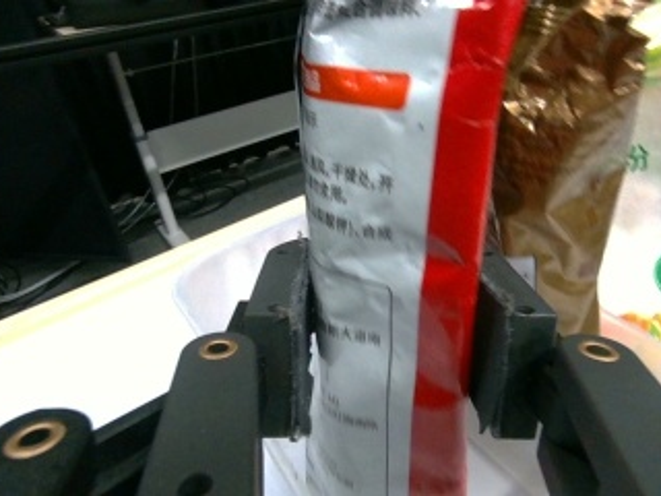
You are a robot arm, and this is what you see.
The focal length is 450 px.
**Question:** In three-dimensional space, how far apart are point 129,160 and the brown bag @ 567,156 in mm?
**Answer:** 1590

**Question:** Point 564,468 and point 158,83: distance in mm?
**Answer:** 1722

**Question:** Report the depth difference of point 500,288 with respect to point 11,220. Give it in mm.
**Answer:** -1270

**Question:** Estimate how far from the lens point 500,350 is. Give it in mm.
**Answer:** 72

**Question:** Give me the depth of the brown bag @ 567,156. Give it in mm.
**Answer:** 102

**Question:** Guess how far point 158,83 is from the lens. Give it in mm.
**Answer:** 1553

